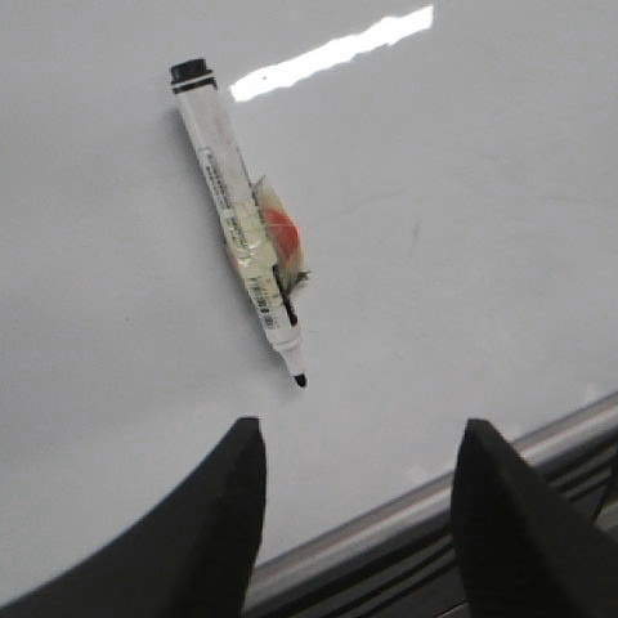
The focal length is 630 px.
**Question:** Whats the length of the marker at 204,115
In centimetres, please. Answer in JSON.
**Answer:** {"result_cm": 13.5}

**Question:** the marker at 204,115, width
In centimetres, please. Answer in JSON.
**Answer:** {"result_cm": 1.6}

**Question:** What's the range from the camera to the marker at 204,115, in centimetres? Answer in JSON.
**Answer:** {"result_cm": 23.0}

